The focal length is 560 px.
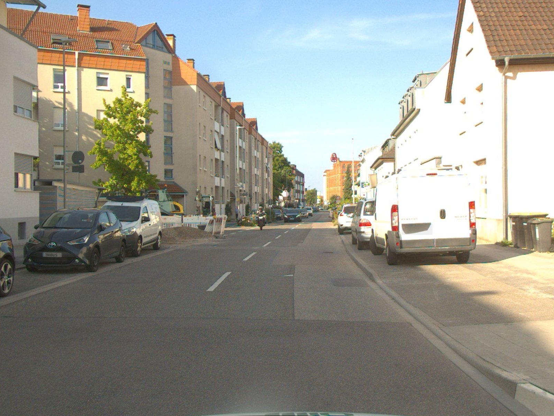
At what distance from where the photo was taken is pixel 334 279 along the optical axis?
12055 millimetres

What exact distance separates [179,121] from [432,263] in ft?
130

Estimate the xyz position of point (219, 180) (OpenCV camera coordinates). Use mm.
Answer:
(-6206, -2842, 60108)

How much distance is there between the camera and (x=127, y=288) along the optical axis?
34.3 ft

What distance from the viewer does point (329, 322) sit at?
7.44 metres

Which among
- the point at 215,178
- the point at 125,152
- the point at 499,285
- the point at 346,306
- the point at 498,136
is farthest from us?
the point at 215,178

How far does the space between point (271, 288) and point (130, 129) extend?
1272 inches

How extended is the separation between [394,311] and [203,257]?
30.9 ft

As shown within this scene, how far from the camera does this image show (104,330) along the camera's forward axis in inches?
268

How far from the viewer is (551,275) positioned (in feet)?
36.5

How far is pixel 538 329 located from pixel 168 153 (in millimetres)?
46198

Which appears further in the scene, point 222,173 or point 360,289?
point 222,173

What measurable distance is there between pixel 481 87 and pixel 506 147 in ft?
12.1

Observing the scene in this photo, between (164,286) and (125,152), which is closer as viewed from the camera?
(164,286)

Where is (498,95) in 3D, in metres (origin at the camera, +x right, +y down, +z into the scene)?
(7.55, -3.66, 19.00)

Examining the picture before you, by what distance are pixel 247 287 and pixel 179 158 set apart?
40969 mm

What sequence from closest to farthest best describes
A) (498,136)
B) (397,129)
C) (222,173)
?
1. (498,136)
2. (397,129)
3. (222,173)

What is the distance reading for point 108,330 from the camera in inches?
268

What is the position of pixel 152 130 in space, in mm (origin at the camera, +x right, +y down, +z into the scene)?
(-9250, -5470, 41641)

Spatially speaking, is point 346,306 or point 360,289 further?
point 360,289

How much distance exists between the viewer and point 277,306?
28.7 feet

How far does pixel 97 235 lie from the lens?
13.6 metres

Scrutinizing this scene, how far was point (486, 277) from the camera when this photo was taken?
11.3m
